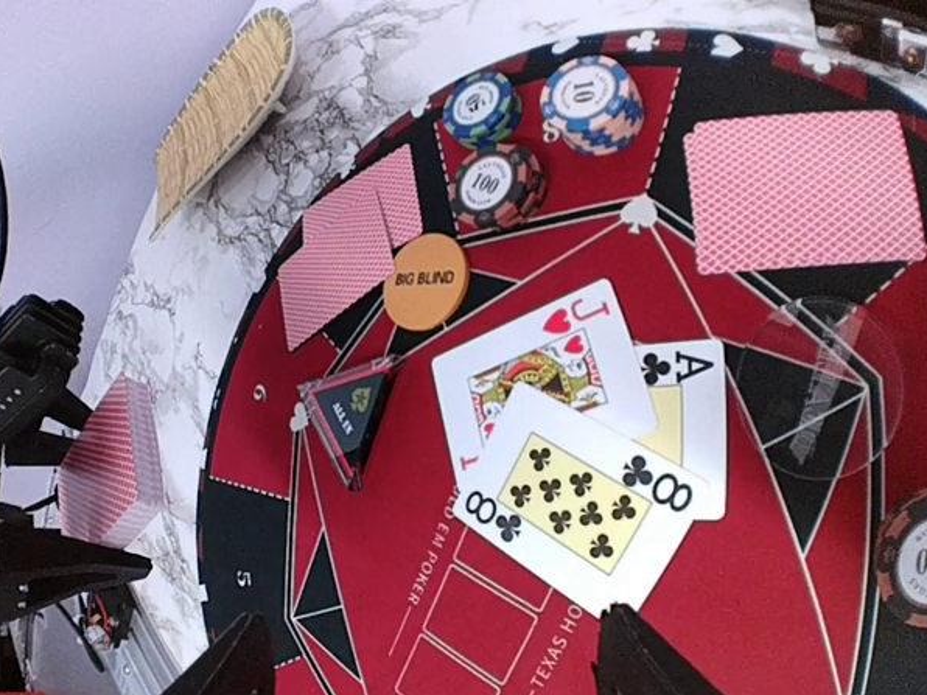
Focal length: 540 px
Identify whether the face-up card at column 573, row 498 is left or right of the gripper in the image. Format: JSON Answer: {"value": "right"}
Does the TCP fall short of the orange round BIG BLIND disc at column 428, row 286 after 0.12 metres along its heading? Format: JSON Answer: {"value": true}
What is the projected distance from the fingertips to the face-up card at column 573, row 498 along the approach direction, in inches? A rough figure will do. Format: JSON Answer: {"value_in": 4}
